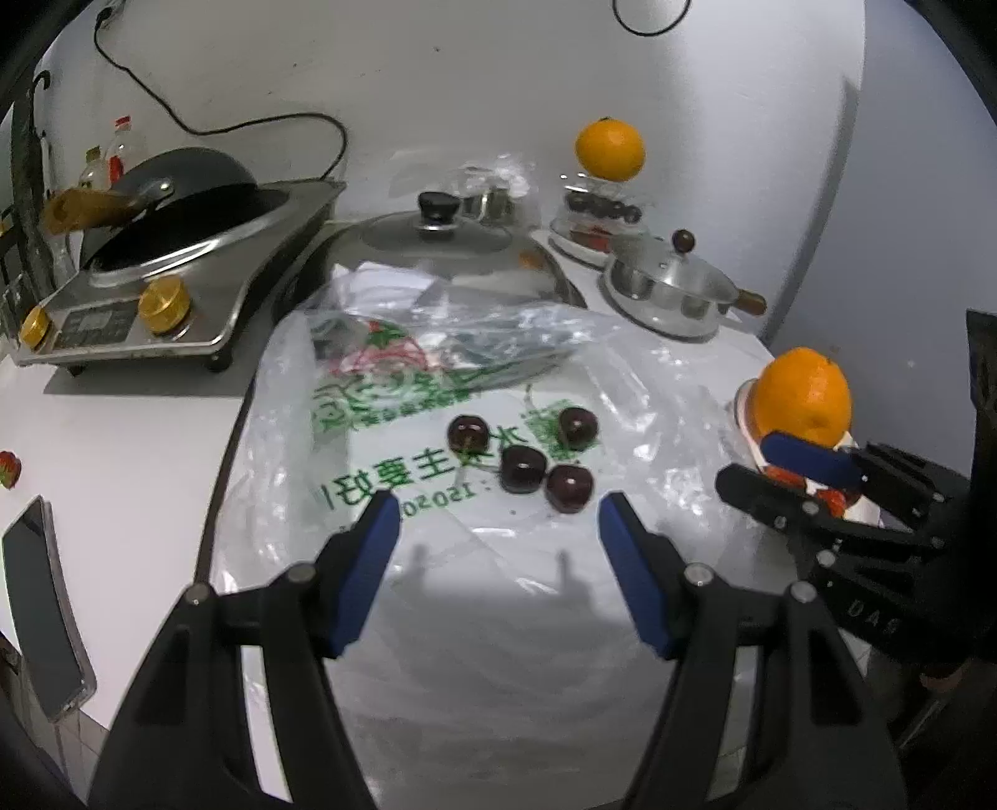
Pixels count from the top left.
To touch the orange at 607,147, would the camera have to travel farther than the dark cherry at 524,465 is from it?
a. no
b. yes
b
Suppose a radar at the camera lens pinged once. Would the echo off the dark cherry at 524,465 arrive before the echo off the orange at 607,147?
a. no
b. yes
b
